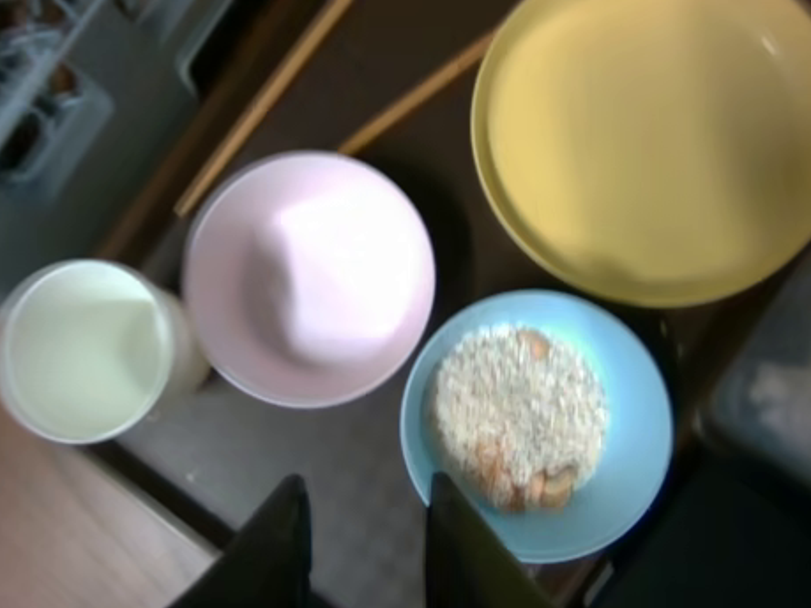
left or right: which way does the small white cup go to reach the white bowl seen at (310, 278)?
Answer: right
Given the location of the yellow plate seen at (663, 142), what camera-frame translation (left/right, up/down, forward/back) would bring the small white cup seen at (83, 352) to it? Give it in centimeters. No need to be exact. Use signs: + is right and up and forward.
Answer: (29, 11, 4)
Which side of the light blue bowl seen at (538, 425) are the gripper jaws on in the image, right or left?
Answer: left
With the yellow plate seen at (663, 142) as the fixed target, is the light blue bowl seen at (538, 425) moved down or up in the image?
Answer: up
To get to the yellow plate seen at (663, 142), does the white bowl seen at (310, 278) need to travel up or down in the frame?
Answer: up
